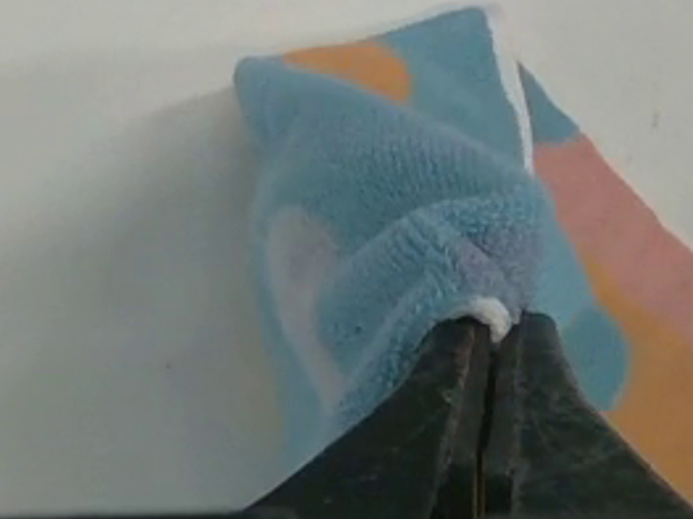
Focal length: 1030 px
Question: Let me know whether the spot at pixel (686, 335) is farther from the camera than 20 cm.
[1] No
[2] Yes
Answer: 2

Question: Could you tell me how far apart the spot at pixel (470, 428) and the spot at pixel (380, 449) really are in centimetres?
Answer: 1.0 cm.

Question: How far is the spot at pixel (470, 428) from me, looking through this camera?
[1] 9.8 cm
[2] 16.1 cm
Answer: 1

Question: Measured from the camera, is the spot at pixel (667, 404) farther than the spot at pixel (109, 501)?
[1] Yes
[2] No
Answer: 1

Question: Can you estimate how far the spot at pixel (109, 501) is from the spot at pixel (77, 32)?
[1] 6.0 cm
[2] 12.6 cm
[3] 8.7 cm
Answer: 2

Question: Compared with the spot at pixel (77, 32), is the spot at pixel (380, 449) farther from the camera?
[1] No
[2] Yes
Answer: 1

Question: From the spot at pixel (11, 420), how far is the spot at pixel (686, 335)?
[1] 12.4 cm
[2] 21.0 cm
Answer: 2

